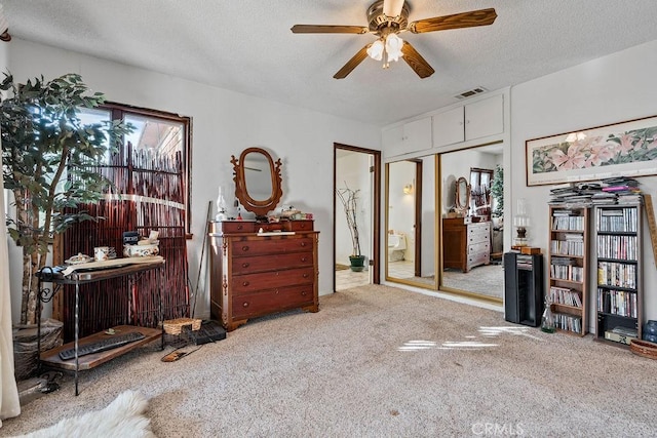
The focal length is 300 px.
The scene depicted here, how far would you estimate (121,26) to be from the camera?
93.3 inches

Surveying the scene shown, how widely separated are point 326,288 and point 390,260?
1367 millimetres

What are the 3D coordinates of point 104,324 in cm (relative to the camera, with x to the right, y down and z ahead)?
(-204, 96, 277)

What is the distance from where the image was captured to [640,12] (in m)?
2.22

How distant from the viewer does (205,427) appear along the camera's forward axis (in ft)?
5.24

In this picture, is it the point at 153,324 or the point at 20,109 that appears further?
the point at 153,324

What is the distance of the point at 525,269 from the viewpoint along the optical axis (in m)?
3.17

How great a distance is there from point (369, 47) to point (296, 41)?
0.75m

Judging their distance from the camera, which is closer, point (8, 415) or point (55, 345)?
point (8, 415)

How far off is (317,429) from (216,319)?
2.07 m

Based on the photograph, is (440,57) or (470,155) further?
(470,155)

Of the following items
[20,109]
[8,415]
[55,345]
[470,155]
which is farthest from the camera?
[470,155]

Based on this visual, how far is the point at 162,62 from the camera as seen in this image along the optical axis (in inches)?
116

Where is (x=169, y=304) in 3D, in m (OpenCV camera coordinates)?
(-1.61, 0.86, 3.09)

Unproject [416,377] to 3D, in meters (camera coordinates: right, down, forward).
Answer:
(0.60, 1.08, 2.07)

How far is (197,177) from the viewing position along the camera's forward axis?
3393 millimetres

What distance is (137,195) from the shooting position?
2986 mm

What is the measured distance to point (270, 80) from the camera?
3.33 m

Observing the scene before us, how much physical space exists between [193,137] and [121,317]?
1.95 m

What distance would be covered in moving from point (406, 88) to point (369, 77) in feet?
1.87

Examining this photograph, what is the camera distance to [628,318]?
263 centimetres

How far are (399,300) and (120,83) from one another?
400cm

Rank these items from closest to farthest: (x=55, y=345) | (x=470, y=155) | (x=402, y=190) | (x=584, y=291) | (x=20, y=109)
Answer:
(x=20, y=109) < (x=55, y=345) < (x=584, y=291) < (x=470, y=155) < (x=402, y=190)
